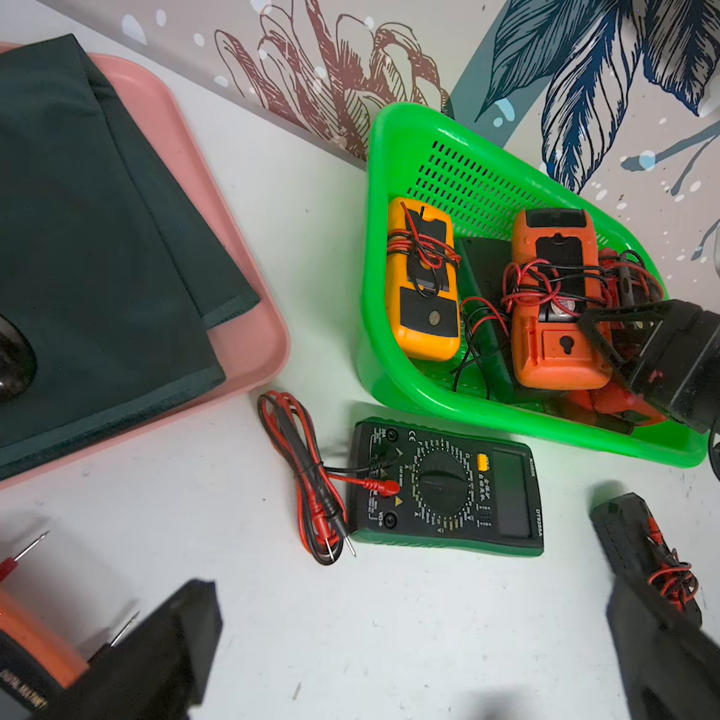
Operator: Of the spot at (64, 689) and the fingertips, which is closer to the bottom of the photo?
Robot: The spot at (64, 689) is nearer the bottom of the photo than the fingertips.
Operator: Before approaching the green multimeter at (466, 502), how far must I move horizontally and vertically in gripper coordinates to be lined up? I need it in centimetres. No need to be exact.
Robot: To line the gripper up with the green multimeter at (466, 502) in its own frame, it should move 4 cm right and 14 cm down.
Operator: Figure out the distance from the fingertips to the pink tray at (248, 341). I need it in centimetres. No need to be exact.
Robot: Right now, the pink tray at (248, 341) is 24 cm from the gripper tips.
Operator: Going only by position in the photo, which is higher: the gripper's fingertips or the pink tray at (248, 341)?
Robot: The pink tray at (248, 341) is higher in the photo.
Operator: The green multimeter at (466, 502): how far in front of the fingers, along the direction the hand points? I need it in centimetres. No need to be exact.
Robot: Projected onto the approach axis, the distance from the fingertips to the green multimeter at (466, 502) comes to 17 cm.
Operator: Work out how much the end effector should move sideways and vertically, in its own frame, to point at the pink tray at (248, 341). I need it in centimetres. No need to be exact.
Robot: The alignment correction needed for the pink tray at (248, 341) in the tool frame is 12 cm left and 3 cm down.
